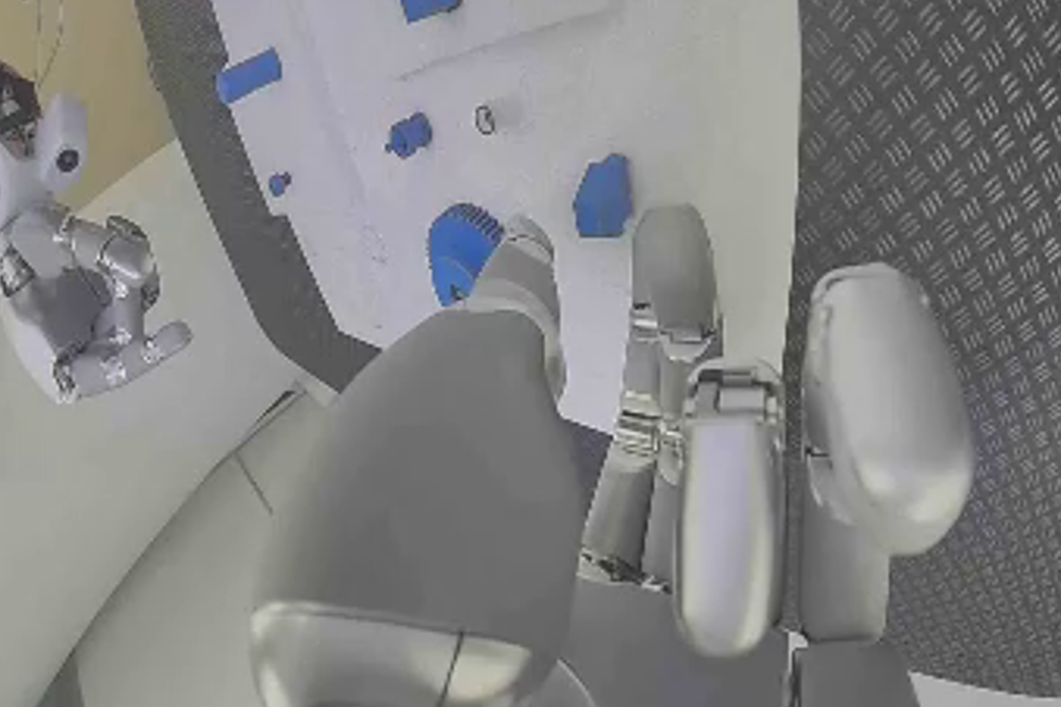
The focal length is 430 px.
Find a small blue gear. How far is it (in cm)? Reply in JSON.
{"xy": [461, 239], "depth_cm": 18.8}
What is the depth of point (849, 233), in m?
0.113
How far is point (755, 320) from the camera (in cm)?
14.2
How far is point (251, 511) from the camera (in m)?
1.208
